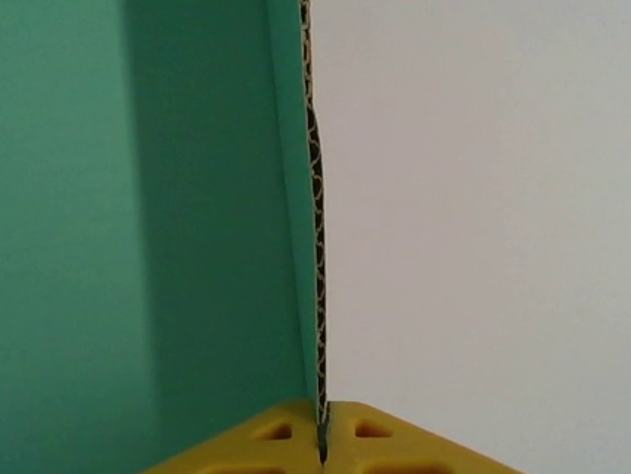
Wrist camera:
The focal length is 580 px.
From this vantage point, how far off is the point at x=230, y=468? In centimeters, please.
about 7 centimeters

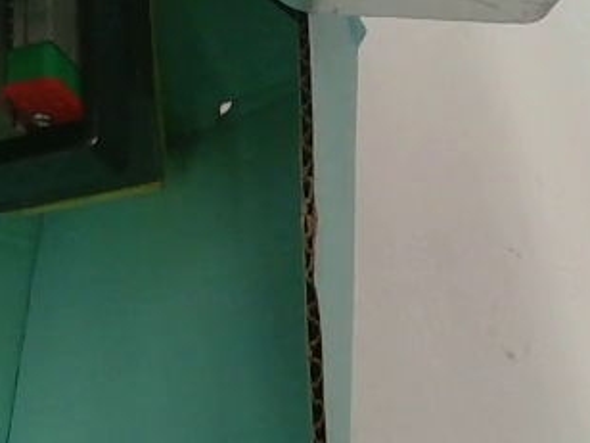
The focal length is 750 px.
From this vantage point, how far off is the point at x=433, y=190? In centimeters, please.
about 26 centimeters

